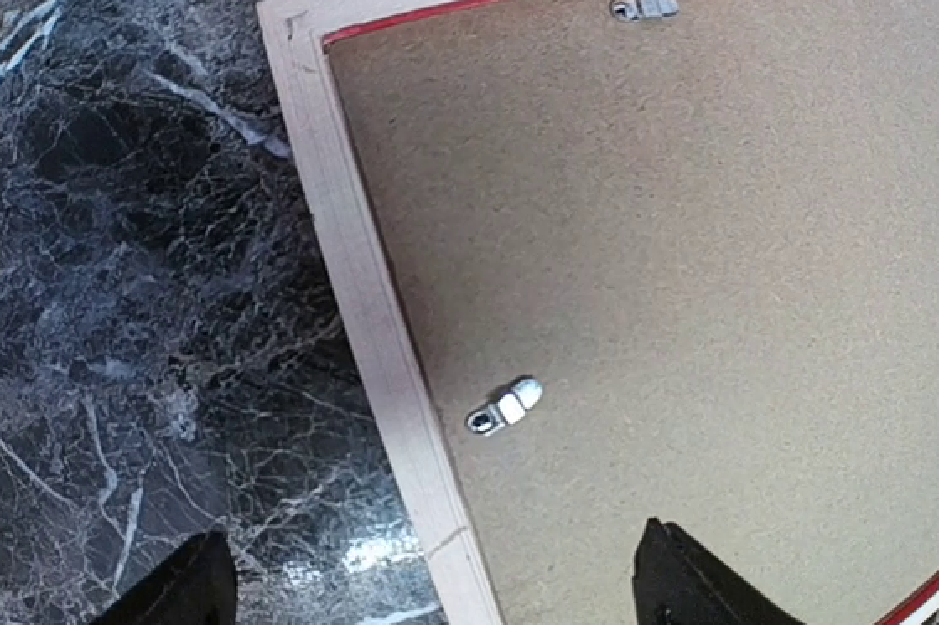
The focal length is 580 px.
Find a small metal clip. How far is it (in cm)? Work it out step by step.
Position in the image: (502, 413)
Edges: (475, 431), (540, 384)
Size in pixels = √((540 − 475)² + (431 − 384)²) = 80 px
True size ≈ 2.3 cm
Distance from the camera = focal length × true size ÷ size in pixels = 580 × 2.3 ÷ 80 = 16.7 cm
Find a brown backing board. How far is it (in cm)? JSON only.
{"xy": [696, 220], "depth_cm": 16.2}
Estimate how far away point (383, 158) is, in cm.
15.5
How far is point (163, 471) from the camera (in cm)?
16.1
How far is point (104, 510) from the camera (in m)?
0.16
